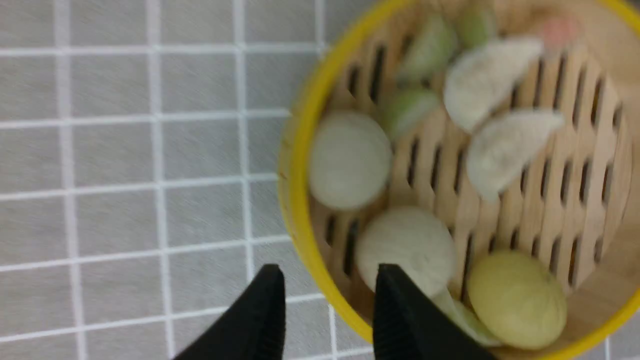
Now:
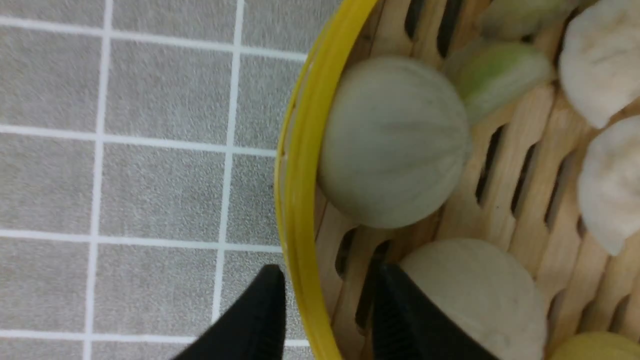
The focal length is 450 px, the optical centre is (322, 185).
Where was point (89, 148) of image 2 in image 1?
[153, 193]
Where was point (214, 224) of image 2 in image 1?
[241, 228]
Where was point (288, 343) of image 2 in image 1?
[302, 298]
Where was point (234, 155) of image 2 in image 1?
[248, 182]
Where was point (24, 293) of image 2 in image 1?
[122, 295]
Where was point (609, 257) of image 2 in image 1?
[498, 205]
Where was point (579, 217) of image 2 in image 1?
[471, 184]
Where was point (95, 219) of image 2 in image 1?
[163, 238]
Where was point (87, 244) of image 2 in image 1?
[159, 255]
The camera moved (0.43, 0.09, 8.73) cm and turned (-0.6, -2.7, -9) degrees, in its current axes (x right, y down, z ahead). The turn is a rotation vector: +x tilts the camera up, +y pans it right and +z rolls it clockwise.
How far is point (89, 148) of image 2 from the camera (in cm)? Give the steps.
In image 1: (153, 193)
Lens distortion: small
Corrected for the turn = (153, 193) rotated by (0.6, 2.7, 9) degrees = (178, 164)
Disparity in x = 178 − 89 = 89 px
Pixels from centre = 178 − 322 = -144 px
Depth = (focal length × move right − pixels from centre × move ahead) ÷ disparity = (450 × 0.43 − (-144) × 8.73) ÷ 89 = (193.5 − (-1257.12)) ÷ 89 = 1450.62 ÷ 89 = 16.3 cm
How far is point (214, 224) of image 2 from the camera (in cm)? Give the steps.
In image 1: (241, 228)
Lens distortion: small
Corrected for the turn = (241, 228) rotated by (0.6, 2.7, 9) degrees = (257, 212)
Disparity in x = 257 − 214 = 43 px
Pixels from centre = 257 − 322 = -65 px
Depth = (focal length × move right − pixels from centre × move ahead) ÷ disparity = (450 × 0.43 − (-65) × 8.73) ÷ 43 = (193.5 − (-567.45)) ÷ 43 = 760.95 ÷ 43 = 17.7 cm
